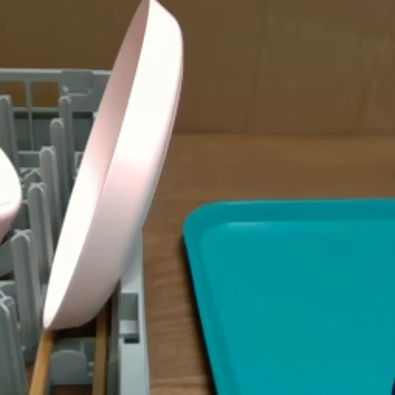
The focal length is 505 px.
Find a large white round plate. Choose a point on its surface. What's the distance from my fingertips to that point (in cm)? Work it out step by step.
Where the fingertips would meet: at (149, 377), depth ≈ 9.5 cm
Large white round plate: at (116, 178), depth ≈ 19.0 cm
Forward = object depth - fingertip depth = 19.0 - 9.5 = 9.5 cm
Right of the fingertips ≈ -1.3 cm
Down from the fingertips ≈ -4.2 cm
Total distance = √(forward² + right² + down²) = √(9.5² + (-1.3)² + (-4.2)²) = 10.5 cm
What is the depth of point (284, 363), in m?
0.311
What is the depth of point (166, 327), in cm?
33.7
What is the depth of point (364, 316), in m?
0.349
